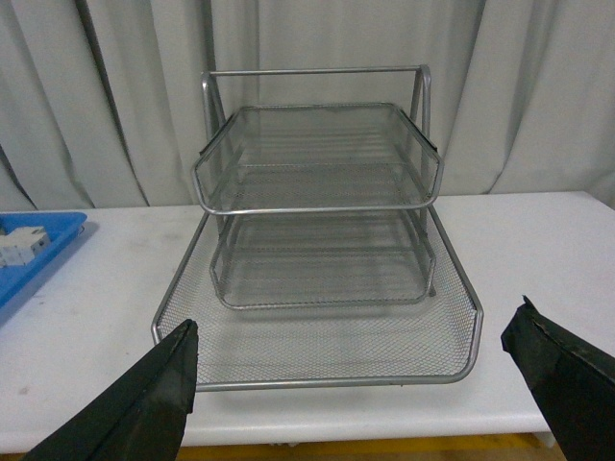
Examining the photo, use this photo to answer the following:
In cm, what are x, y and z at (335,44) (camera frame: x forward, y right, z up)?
(59.5, 4.4, 29.8)

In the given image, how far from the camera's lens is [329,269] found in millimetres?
562

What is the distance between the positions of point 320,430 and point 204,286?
0.19 m

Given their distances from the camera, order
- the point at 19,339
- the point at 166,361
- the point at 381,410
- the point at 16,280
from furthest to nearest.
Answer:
1. the point at 16,280
2. the point at 19,339
3. the point at 381,410
4. the point at 166,361

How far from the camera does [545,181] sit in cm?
73.1

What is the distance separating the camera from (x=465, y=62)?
61.6 centimetres

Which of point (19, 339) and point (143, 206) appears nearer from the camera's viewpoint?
point (19, 339)

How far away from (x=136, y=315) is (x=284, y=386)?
0.964ft

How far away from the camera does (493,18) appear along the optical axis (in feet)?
1.87

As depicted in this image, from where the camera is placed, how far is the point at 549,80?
619 mm

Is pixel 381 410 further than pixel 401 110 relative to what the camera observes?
No

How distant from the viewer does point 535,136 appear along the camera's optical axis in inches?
26.61

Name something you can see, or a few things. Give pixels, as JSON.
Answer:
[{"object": "rack", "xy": [317, 241]}]

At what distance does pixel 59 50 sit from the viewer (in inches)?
22.85

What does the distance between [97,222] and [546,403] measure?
779 millimetres

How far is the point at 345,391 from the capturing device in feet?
1.27

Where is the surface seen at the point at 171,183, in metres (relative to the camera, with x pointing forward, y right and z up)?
(0.722, -0.258, 0.097)

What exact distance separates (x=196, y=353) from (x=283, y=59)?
1.949 feet
